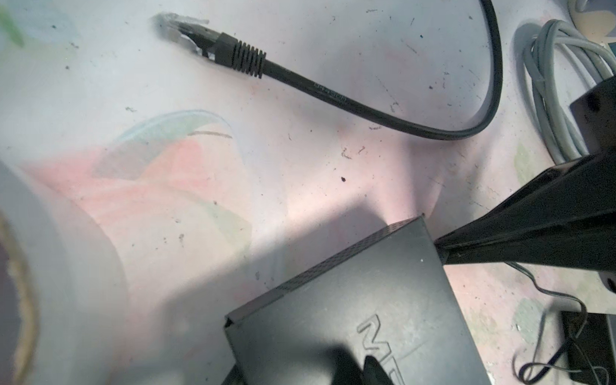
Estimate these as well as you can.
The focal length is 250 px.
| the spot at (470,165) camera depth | 19 cm |
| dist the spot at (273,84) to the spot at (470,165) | 15 cm |
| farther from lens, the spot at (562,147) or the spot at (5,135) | the spot at (562,147) |
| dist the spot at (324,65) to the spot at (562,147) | 25 cm |
